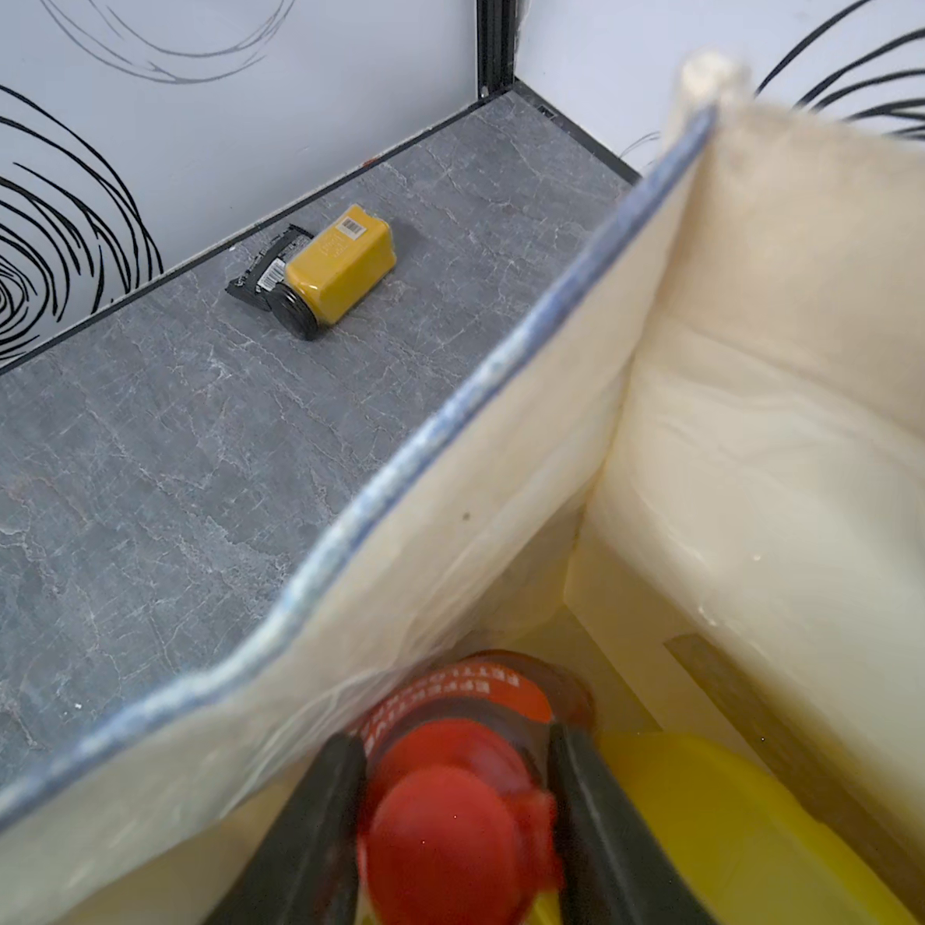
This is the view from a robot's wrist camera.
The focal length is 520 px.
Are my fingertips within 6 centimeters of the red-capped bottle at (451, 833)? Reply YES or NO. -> YES.
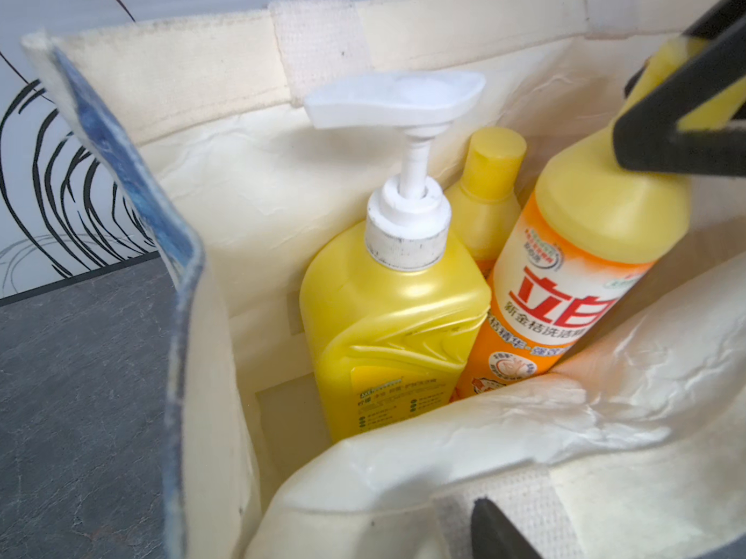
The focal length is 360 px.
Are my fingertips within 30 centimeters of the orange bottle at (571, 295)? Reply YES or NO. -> YES.
